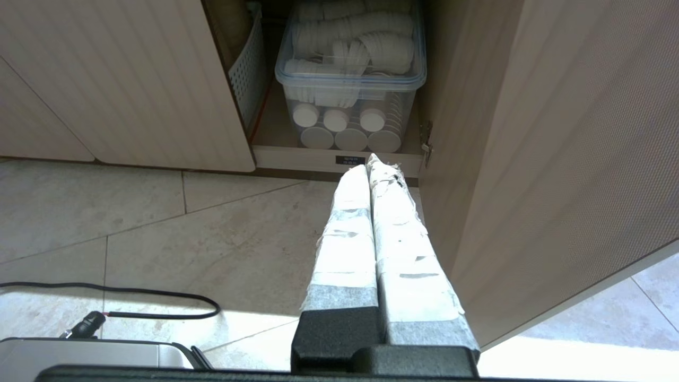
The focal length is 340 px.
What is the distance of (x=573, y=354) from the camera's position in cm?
67.1

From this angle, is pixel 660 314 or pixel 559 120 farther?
pixel 660 314

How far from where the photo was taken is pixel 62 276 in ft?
2.473

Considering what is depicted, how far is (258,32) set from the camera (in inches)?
34.09

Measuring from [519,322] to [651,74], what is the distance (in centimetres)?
26.9

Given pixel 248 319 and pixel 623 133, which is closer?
pixel 623 133

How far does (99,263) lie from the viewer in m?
0.773

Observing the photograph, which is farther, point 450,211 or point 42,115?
point 42,115

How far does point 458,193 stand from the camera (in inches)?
22.26

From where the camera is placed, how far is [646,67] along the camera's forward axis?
0.681ft

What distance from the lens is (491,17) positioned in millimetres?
427

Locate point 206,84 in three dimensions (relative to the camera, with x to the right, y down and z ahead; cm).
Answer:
(-25.6, -20.6, 63.8)

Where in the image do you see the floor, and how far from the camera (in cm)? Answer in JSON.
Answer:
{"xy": [160, 303], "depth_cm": 72.2}

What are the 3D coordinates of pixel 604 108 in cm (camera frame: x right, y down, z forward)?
(19.0, -6.1, 24.2)

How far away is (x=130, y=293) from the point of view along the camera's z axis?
28.87 inches

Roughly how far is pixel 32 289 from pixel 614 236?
3.359 feet

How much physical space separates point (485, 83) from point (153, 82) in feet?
1.932

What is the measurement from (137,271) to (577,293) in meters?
0.825
